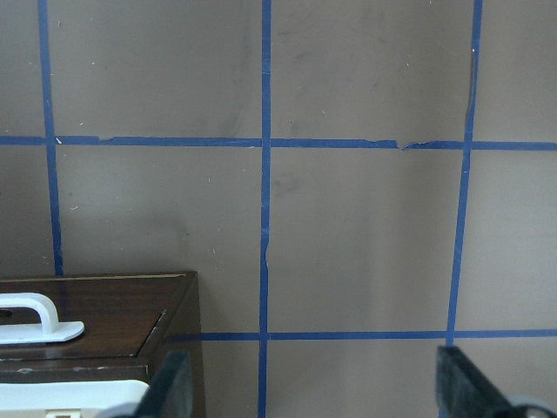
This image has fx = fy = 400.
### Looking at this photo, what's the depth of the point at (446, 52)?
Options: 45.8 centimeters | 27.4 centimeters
45.8 centimeters

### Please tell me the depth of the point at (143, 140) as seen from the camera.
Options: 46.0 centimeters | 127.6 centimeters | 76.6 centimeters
46.0 centimeters

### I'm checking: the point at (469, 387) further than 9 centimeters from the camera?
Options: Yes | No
Yes

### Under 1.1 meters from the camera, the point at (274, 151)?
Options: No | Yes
Yes

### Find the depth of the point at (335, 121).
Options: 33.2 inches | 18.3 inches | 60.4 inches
18.3 inches

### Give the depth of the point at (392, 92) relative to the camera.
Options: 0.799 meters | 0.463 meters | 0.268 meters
0.463 meters

